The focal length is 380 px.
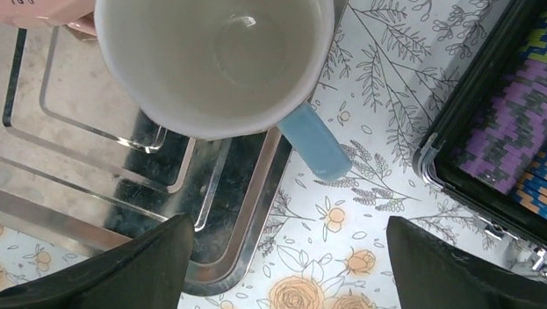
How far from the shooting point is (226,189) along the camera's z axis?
26.1cm

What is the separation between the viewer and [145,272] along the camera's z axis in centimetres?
10.1

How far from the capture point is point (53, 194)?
277mm

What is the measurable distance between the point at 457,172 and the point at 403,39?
3.49 inches

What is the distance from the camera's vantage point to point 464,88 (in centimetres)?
20.8

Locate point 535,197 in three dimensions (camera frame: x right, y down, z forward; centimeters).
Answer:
(14.6, 2.4, 20.0)

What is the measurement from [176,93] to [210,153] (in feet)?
0.338

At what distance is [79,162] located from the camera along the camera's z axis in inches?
10.65

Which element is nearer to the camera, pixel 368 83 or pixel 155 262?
pixel 155 262

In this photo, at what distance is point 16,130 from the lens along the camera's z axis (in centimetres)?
27.2

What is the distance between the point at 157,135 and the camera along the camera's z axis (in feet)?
0.856

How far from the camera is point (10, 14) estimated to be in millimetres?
201

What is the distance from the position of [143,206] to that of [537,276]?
262 millimetres

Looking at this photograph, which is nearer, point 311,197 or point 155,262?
point 155,262

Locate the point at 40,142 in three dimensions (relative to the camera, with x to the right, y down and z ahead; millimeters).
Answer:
(-162, -8, 271)

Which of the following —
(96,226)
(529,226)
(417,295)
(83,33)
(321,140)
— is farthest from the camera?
(96,226)

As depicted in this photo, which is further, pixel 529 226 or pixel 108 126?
pixel 108 126

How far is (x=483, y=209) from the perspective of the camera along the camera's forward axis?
207 mm

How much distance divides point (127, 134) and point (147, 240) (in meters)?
0.168

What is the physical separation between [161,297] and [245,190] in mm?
149

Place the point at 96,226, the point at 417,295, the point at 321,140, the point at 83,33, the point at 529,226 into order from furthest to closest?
the point at 96,226 → the point at 83,33 → the point at 529,226 → the point at 321,140 → the point at 417,295

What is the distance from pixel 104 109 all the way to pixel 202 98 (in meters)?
0.123

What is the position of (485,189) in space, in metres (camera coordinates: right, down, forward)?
(0.120, 0.020, 0.206)
